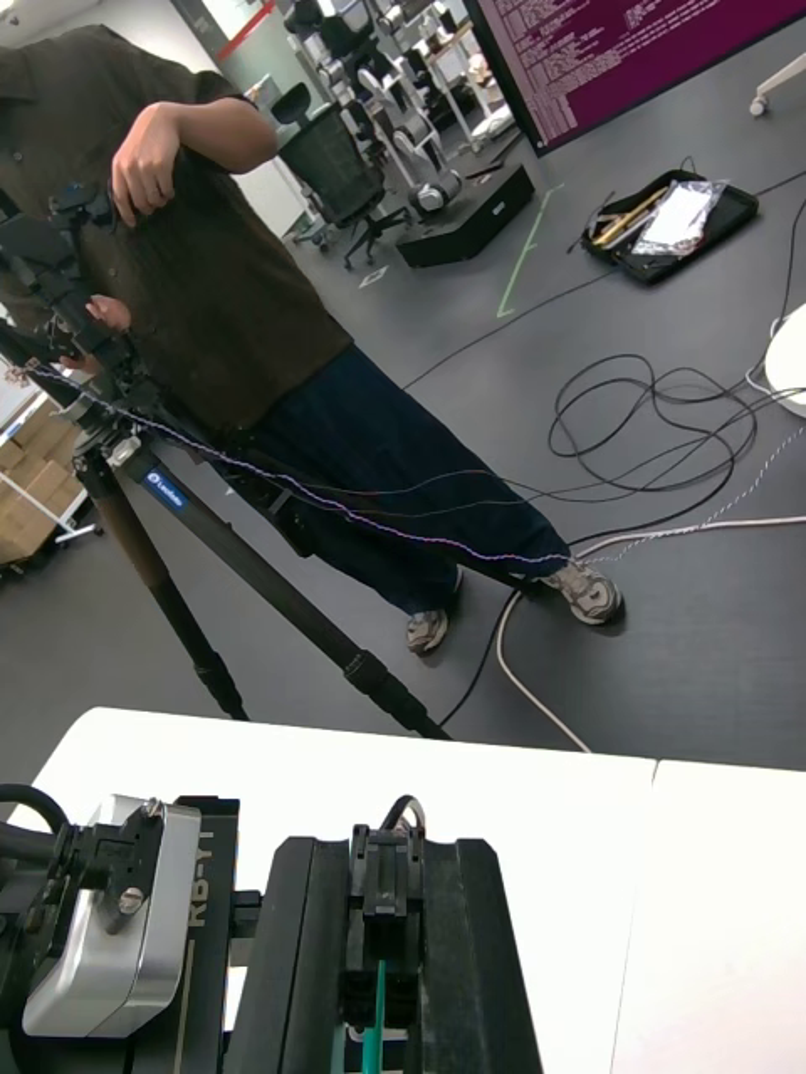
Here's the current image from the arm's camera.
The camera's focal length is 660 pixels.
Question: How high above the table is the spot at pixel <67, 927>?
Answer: It's 35.1 cm up.

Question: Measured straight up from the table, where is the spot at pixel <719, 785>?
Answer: Its height is 0.0 cm.

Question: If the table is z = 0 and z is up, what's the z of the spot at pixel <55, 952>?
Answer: Its height is 34.9 cm.

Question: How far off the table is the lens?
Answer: The camera is at 43.5 cm.

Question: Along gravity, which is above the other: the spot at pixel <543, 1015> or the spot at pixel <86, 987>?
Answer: The spot at pixel <86, 987> is higher.

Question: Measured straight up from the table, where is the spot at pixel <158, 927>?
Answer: It's 34.0 cm up.

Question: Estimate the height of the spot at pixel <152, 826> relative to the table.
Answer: It's 35.2 cm up.

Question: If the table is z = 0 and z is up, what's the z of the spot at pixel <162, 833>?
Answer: It's 34.9 cm up.

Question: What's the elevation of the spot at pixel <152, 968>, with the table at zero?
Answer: Its height is 33.8 cm.

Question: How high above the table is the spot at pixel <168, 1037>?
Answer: Its height is 29.2 cm.

